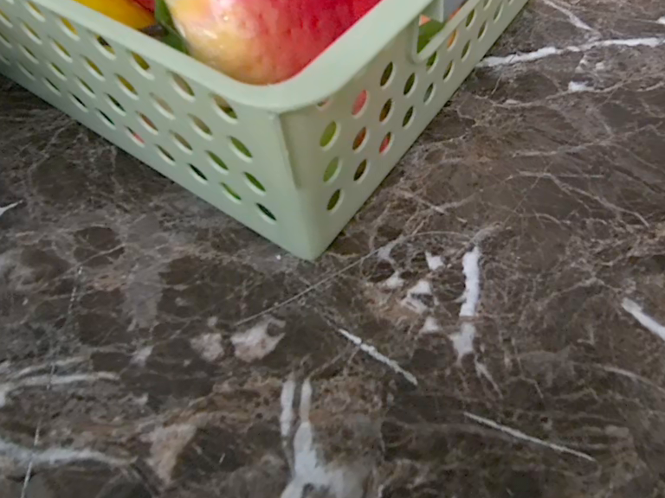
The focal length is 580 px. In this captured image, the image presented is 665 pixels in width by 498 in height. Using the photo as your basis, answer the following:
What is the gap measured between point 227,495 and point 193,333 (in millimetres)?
50

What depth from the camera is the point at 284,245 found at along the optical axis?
20.9cm

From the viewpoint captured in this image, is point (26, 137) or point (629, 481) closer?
point (629, 481)

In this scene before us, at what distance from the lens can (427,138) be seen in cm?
23.7

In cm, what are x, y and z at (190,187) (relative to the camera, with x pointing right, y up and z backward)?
(-5.0, 2.3, -22.6)

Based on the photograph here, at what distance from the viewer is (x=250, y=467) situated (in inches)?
7.13

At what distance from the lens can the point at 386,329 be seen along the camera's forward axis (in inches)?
7.73

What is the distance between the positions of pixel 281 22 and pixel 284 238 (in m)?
0.066

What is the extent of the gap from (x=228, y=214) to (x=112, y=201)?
1.73 inches

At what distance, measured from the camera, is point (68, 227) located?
23.2cm

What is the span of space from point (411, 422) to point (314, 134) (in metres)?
0.086

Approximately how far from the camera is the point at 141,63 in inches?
6.74

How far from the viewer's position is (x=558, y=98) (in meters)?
0.242

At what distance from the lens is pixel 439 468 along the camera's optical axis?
0.173 m

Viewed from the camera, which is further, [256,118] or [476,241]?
[476,241]

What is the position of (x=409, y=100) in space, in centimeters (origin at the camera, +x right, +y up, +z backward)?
(2.8, 5.0, -20.4)

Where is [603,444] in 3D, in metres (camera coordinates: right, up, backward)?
(0.082, -0.055, -0.169)

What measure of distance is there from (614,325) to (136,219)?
0.175 metres

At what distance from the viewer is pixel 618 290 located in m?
0.193

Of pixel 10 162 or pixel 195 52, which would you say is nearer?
pixel 195 52

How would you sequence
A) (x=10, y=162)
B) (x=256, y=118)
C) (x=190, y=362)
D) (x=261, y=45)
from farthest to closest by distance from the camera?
(x=10, y=162)
(x=190, y=362)
(x=261, y=45)
(x=256, y=118)

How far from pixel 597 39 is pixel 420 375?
0.182 m

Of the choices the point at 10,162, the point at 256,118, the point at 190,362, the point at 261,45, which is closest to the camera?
the point at 256,118
